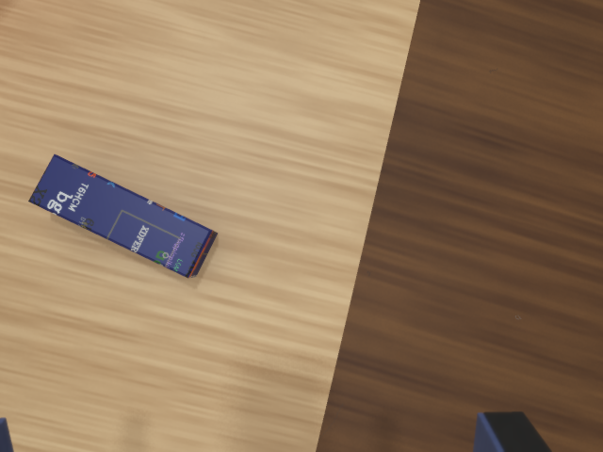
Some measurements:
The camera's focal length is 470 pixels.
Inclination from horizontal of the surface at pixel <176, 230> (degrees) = 0
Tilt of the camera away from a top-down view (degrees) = 6
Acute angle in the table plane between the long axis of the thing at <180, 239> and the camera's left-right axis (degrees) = 26
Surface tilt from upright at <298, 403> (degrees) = 90
